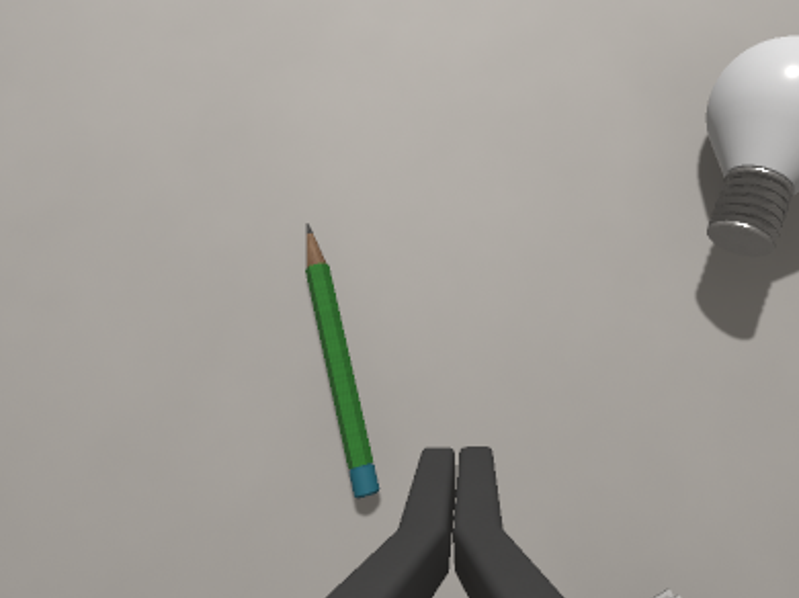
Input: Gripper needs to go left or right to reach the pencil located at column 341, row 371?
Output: Left
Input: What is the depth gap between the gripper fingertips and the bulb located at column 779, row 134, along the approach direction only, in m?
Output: Approx. 0.107 m
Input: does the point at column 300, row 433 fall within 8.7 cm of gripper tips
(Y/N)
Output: N
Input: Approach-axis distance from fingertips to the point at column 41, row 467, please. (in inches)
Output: Approx. 2.7 in
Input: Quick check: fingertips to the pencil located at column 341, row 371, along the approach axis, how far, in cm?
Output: Approx. 8.6 cm
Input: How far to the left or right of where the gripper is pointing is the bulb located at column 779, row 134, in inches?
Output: 4.5 in right
